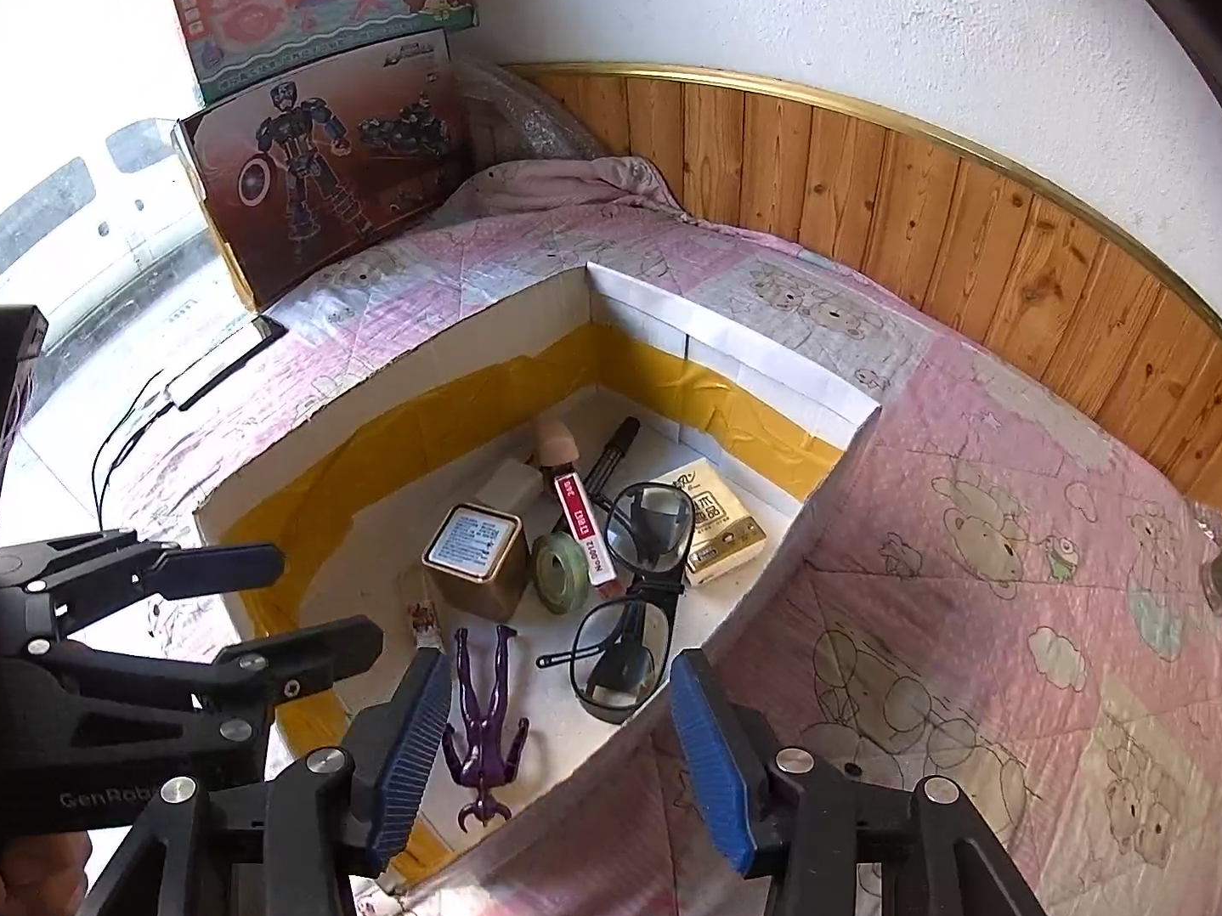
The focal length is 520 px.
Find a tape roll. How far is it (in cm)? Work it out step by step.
Position in the image: (561, 583)
Opposite edges: (553, 533), (566, 613)
Size in the image = sqrt((566 - 553)^2 + (613 - 533)^2) = 81 px
Real size: about 4.6 cm
Distance = focal length * real size / size in the image = 520 * 4.6 / 81 = 29.5 cm
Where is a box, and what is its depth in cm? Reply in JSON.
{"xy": [311, 165], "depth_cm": 55.2}
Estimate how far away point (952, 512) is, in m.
0.321
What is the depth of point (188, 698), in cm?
9.6
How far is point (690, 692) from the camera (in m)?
0.102
